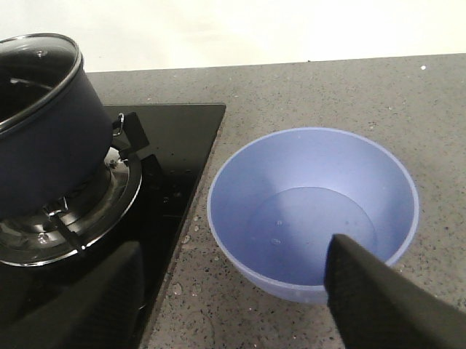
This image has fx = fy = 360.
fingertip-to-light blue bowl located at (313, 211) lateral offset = right 3 inches
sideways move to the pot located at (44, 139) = left 6 inches
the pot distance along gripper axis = 7 inches
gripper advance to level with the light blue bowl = 7 inches
